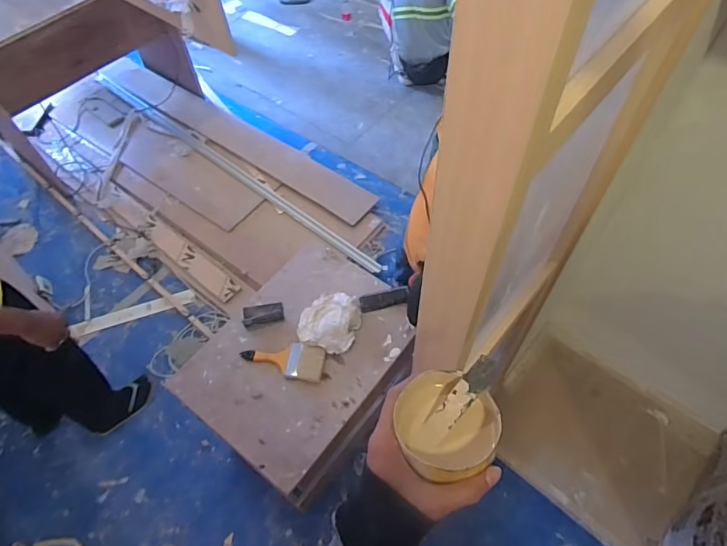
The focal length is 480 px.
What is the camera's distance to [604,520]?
168.1 cm

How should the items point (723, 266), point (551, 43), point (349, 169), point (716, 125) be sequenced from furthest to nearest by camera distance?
point (349, 169), point (723, 266), point (716, 125), point (551, 43)

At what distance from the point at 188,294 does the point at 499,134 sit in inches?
80.87

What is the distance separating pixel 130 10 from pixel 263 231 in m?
1.30

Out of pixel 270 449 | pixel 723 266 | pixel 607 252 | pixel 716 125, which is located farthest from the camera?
pixel 607 252

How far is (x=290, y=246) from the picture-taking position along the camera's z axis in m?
2.29

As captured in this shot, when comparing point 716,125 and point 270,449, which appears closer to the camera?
point 270,449

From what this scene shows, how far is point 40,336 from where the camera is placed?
120.8cm

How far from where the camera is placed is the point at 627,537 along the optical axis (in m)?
1.67

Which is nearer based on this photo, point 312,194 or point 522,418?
point 522,418

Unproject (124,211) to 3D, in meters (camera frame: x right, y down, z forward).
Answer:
(-1.208, -0.309, 2.447)

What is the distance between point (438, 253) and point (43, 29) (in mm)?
2387

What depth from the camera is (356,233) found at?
2.33m

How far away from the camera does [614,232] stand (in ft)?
6.22

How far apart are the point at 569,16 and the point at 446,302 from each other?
13.65 inches

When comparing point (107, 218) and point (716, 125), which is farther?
point (107, 218)

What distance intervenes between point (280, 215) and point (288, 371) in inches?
47.25

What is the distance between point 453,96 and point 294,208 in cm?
211.7

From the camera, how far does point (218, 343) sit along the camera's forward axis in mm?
1377

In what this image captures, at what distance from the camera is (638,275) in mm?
1918

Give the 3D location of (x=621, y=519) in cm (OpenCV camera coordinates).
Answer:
(90.3, 86.0, 169.1)

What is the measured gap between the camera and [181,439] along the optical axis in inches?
71.30

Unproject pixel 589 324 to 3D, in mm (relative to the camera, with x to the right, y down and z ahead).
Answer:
(969, 222, 2076)
